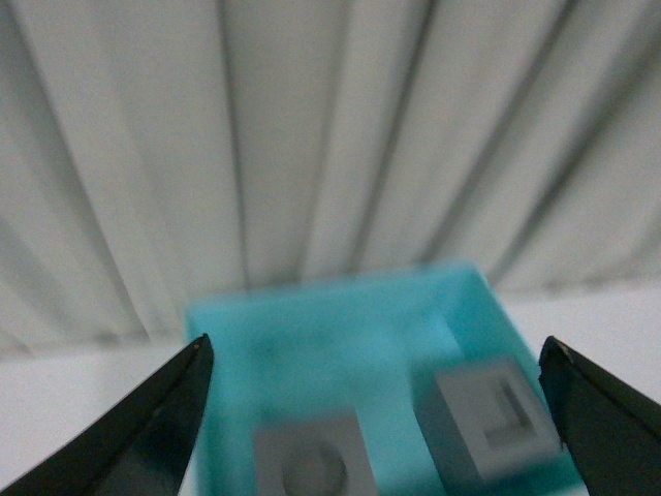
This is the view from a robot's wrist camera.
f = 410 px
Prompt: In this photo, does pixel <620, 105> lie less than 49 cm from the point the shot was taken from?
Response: yep

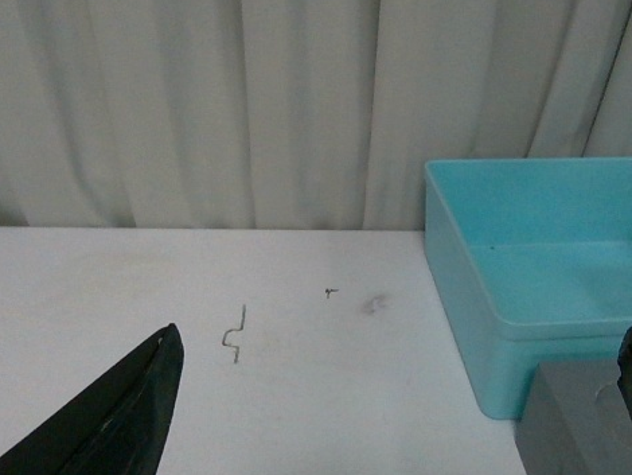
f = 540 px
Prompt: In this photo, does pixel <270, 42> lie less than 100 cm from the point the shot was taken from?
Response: yep

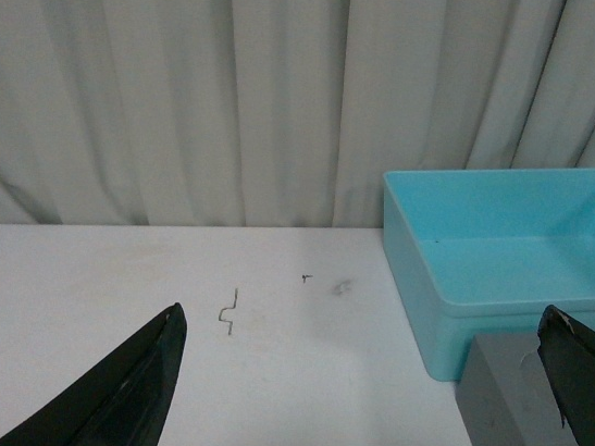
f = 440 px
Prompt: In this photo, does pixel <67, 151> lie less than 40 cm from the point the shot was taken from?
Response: nope

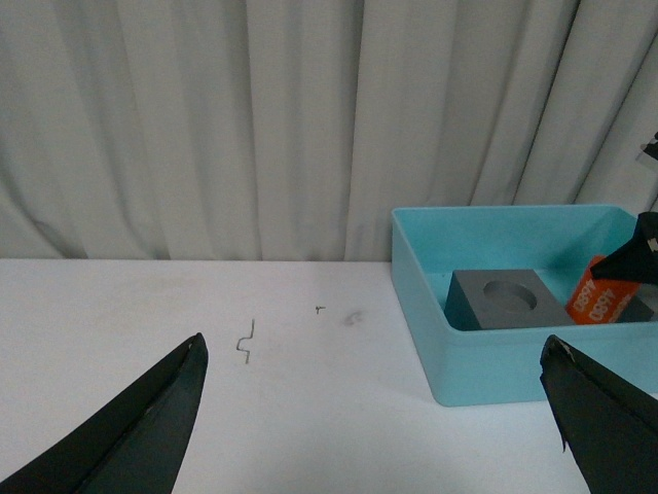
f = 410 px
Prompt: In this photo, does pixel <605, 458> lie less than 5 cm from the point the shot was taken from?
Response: nope

